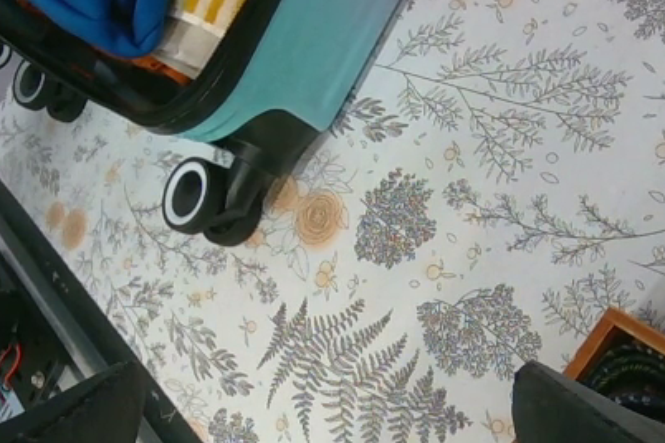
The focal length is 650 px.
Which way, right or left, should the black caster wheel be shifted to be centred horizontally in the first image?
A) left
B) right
B

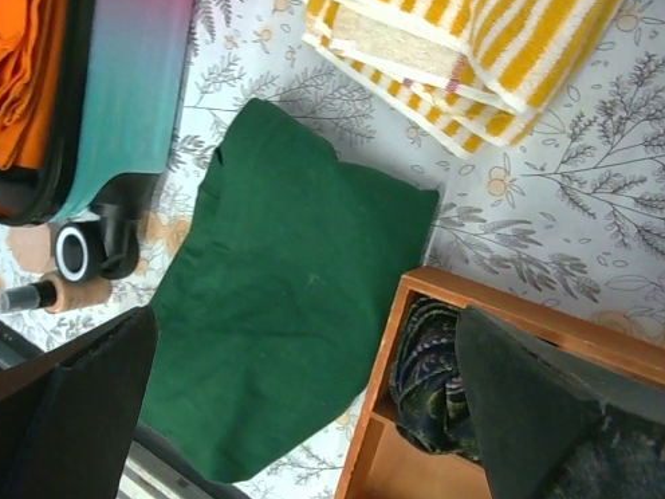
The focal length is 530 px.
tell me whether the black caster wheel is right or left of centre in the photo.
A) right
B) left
B

